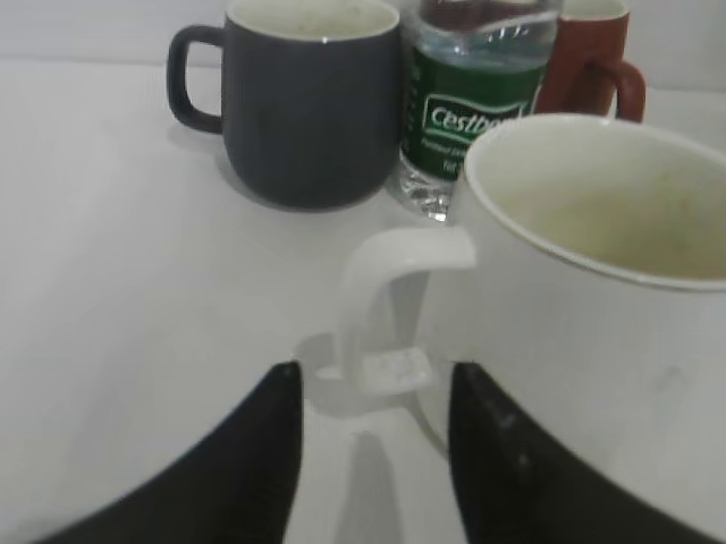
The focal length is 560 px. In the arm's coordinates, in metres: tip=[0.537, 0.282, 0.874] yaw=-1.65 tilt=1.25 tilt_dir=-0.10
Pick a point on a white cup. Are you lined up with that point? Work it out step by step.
White cup: at (590, 307)
Going straight down, the gripper lands at: (358, 519)
Offset right in the picture ≈ 0.044 m
Offset up in the picture ≈ 0.012 m
Picture right, in the arm's axes = (cos(yaw), sin(yaw)) = (cos(-1.65), sin(-1.65)) = (-0.079, -0.997)
Picture up, in the arm's axes = (-sin(yaw), cos(yaw)) = (0.997, -0.079)
Move = offset right · picture right + offset up · picture up = 0.044 · (-0.079, -0.997) + 0.012 · (0.997, -0.079) = (0.008, -0.045) m
Target = tip + move = (0.537, 0.282) + (0.008, -0.045) = (0.545, 0.237) m
Length of the move = √(0.008² + (-0.045)²) = 0.046 m
Lined up (within 0.02 m)? 0.046 ≥ 0.02, so no
